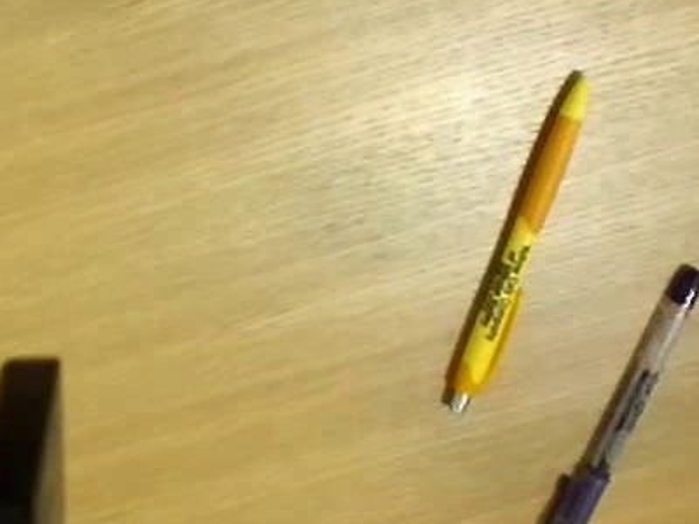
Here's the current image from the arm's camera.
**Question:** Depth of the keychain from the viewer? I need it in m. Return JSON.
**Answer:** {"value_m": null}

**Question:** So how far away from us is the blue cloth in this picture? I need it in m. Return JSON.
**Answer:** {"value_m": null}

**Question:** Give me the range from the camera to the purple capped pen. I need it in m. Return JSON.
**Answer:** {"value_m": 0.536}

**Question:** So how far is the spot at (362, 231) from the spot at (406, 254)? I need it in m. Return JSON.
**Answer:** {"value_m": 0.020}

